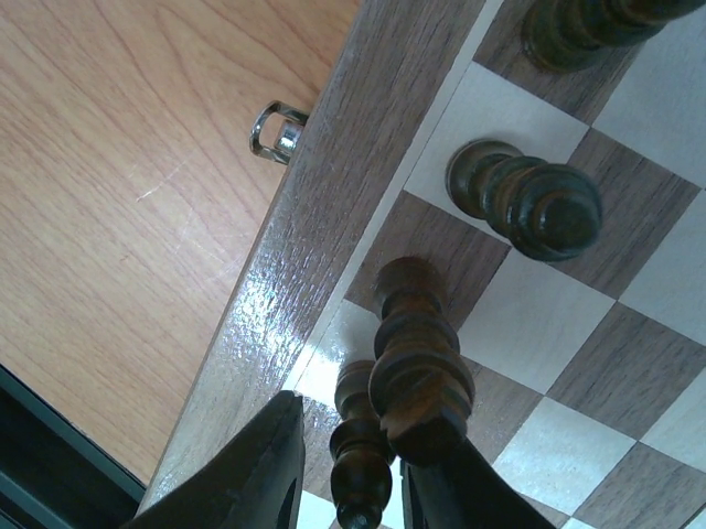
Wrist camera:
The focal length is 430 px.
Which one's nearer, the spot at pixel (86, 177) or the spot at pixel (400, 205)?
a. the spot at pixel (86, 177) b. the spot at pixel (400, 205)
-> b
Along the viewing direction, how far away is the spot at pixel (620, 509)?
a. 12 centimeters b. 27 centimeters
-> a
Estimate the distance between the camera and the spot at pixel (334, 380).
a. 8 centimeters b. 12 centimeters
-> b
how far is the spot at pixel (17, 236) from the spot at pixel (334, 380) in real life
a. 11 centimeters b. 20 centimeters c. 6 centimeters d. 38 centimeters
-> a
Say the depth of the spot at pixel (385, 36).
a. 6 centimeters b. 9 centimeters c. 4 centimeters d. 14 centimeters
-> b
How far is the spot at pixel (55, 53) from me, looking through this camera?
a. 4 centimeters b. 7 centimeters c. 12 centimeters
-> c
